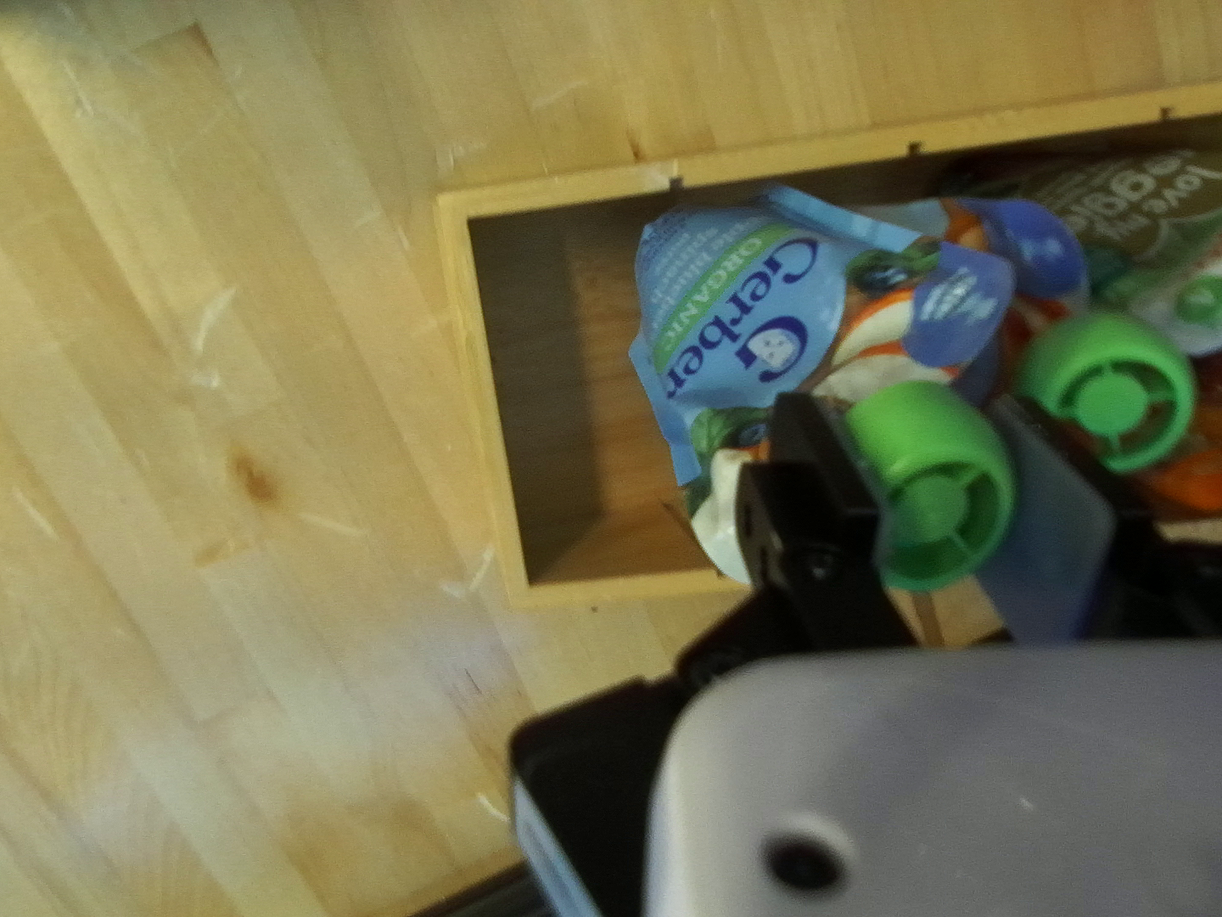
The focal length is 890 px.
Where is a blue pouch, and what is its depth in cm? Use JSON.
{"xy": [743, 313], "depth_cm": 19.0}
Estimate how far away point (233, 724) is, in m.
0.33
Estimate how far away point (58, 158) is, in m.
0.27
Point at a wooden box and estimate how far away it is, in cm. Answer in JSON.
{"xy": [491, 425], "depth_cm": 26.2}
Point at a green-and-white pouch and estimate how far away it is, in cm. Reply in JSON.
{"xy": [1217, 254], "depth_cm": 20.7}
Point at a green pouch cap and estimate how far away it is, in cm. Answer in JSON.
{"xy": [931, 485], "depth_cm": 14.0}
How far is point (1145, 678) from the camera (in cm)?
8.8
